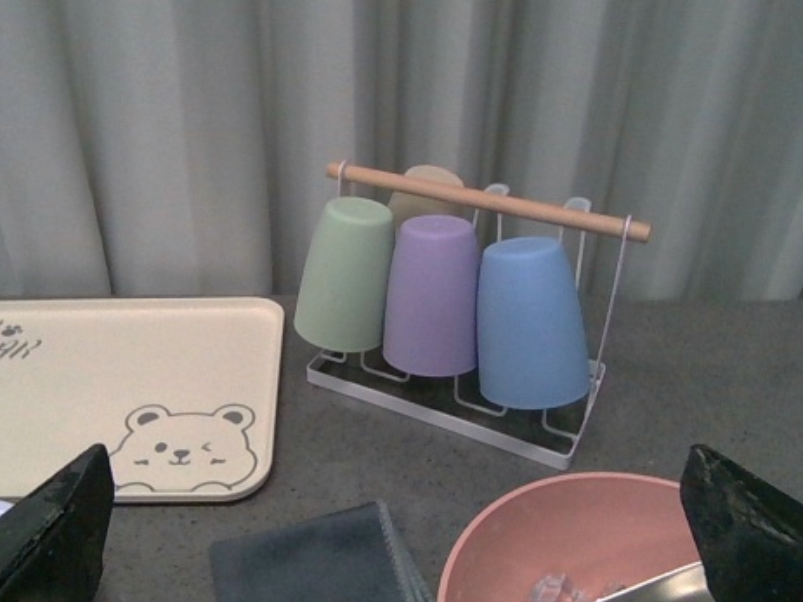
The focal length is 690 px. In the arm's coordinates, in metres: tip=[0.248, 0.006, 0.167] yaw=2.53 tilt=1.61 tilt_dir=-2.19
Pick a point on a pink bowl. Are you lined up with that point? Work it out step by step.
Pink bowl: pixel (507, 549)
Spot straight below the gripper: below the image
Offset right in the image ≈ 0.085 m
Offset up in the image ≈ 0.191 m
Image right, in the arm's axes = (cos(yaw), sin(yaw)) = (cos(2.53), sin(2.53)) = (-0.819, 0.574)
Image up, in the arm's axes = (-sin(yaw), cos(yaw)) = (-0.574, -0.819)
Move = offset right · image right + offset up · image up = 0.085 · (-0.819, 0.574) + 0.191 · (-0.574, -0.819) = (-0.179, -0.108) m
Goal = tip + move = (0.248, 0.006) + (-0.179, -0.108) = (0.069, -0.102) m
Distance to move = √((-0.179)² + (-0.108)²) = 0.209 m
Lined up (within 0.02 m)? 0.209 ≥ 0.02, so no
